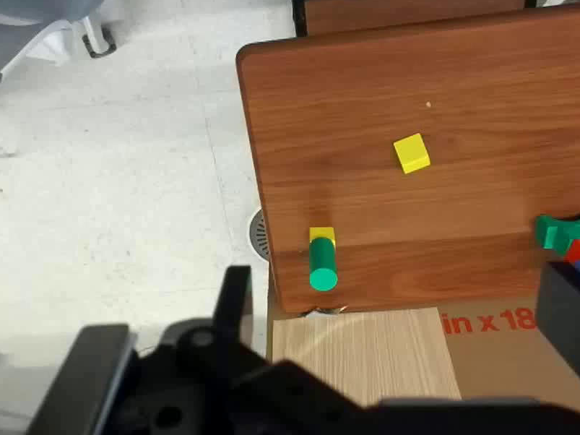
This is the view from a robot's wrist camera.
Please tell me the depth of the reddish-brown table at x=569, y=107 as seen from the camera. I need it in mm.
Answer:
543 mm
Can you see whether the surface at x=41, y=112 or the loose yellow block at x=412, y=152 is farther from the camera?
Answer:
the surface at x=41, y=112
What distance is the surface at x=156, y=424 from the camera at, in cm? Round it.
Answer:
11 cm
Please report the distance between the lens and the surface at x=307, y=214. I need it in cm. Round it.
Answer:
62 cm
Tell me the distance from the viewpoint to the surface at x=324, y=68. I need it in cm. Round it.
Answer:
54 cm
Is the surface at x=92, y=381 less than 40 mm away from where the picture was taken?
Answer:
nope
